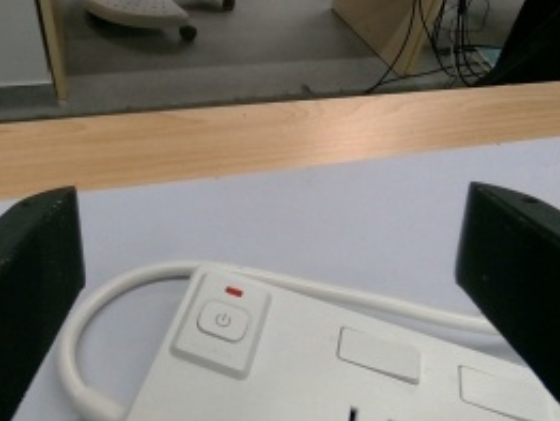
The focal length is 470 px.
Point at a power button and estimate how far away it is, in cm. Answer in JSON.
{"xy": [221, 317], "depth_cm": 17.5}
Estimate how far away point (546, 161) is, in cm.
31.0
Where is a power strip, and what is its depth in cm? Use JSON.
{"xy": [278, 366], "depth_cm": 16.5}
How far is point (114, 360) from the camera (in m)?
0.19
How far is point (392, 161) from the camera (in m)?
0.30
